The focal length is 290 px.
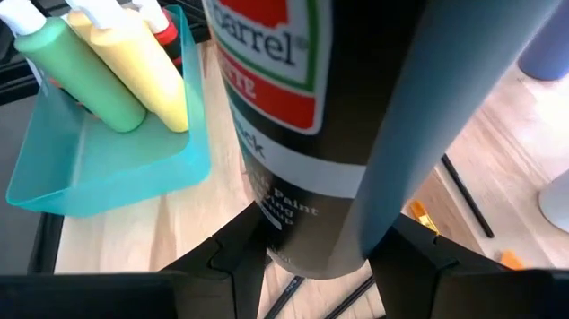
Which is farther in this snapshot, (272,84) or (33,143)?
(33,143)

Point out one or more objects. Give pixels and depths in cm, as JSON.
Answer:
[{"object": "black paint bottle", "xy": [294, 133], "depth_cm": 4.6}]

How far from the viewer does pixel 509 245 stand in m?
0.237

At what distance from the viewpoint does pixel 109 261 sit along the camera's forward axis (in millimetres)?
300

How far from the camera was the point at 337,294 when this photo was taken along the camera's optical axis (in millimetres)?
244

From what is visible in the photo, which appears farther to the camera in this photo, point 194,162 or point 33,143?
point 33,143

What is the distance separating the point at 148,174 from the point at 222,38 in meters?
0.275

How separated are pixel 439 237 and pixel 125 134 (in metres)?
0.402

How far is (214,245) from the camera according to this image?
0.069 meters

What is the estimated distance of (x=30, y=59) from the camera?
0.284 m

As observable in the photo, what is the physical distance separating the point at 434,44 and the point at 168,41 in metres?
0.382

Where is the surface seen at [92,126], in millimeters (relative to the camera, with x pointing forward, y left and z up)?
(404, 264, 45)

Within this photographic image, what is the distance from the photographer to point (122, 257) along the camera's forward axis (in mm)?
299

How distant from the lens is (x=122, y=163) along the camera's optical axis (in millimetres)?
361

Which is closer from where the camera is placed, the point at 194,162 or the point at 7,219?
the point at 194,162

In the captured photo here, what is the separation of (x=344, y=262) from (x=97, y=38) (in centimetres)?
28.7

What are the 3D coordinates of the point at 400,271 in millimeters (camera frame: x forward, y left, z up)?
(73, -30, -29)

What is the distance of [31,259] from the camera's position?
1.026 feet
